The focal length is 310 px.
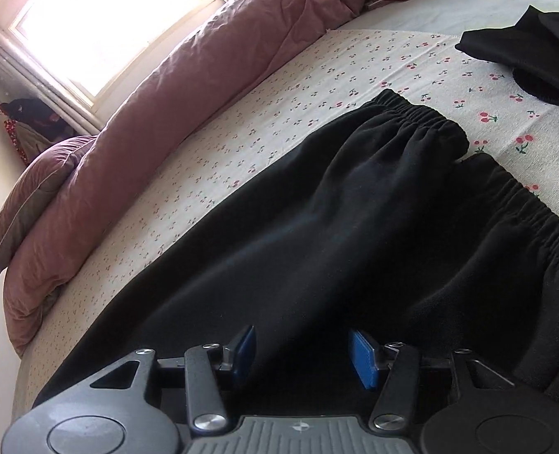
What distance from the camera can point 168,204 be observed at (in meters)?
0.49

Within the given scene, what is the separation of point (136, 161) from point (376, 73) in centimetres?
53.7

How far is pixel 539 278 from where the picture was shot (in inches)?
3.64

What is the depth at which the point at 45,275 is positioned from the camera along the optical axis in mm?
675

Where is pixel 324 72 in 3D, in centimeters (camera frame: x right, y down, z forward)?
(6.8, -25.2, 44.8)

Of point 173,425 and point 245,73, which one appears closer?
point 173,425

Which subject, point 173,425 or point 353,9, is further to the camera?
point 353,9

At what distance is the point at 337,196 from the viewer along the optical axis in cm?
18.6

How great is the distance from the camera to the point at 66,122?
2007mm

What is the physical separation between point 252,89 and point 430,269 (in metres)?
0.63

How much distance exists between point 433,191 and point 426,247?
0.03 m

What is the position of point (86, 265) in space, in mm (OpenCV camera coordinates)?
(-496, 84, 669)

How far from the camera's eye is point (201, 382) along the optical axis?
0.229 feet

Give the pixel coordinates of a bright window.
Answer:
(105,21)

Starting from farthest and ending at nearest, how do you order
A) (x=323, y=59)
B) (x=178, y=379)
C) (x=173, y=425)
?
(x=323, y=59)
(x=178, y=379)
(x=173, y=425)

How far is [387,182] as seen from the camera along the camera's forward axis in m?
0.16

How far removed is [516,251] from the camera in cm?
10.4

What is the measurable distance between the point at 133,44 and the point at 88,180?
208.1 cm

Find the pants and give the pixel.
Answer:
(320, 232)
